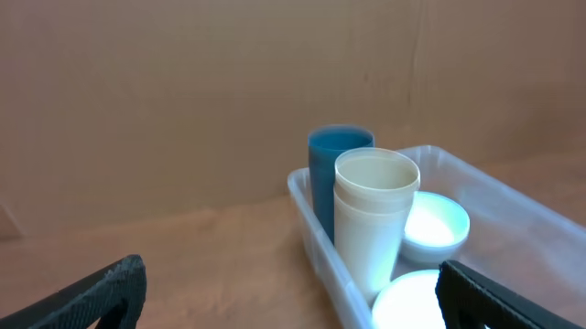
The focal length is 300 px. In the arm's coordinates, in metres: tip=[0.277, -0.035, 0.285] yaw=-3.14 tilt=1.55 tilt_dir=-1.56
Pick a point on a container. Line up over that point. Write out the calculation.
Container: pixel (524, 248)
Spot straight below the gripper: below the picture
Gap right in the picture ~ 0.297 m
Gap up in the picture ~ 0.237 m
Picture right, in the arm's axes = (cos(yaw), sin(yaw)) = (cos(-3.14), sin(-3.14)) = (-1.000, -0.002)
Picture up, in the arm's axes = (-sin(yaw), cos(yaw)) = (0.002, -1.000)
Move = gap right * picture right + gap up * picture up = 0.297 * (-1.000, -0.002) + 0.237 * (0.002, -1.000) = (-0.297, -0.238) m
New position = tip + move = (0.277, -0.035) + (-0.297, -0.238) = (-0.020, -0.273) m
Length of the move = sqrt((-0.297)**2 + (-0.238)**2) = 0.381 m
Lined up to begin with (within 0.02 m)? 0.381 >= 0.02, so no
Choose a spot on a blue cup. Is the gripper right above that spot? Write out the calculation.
Blue cup: pixel (334, 138)
Spot straight below the gripper: below the picture
Gap right in the picture ~ 0.051 m
Gap up in the picture ~ 0.331 m
Picture right, in the arm's axes = (cos(yaw), sin(yaw)) = (cos(-3.14), sin(-3.14)) = (-1.000, -0.002)
Picture up, in the arm's axes = (-sin(yaw), cos(yaw)) = (0.002, -1.000)
Move = gap right * picture right + gap up * picture up = 0.051 * (-1.000, -0.002) + 0.331 * (0.002, -1.000) = (-0.050, -0.331) m
New position = tip + move = (0.277, -0.035) + (-0.050, -0.331) = (0.227, -0.366) m
Length of the move = sqrt((-0.050)**2 + (-0.331)**2) = 0.335 m
Lined up (within 0.02 m)? 0.335 >= 0.02, so no
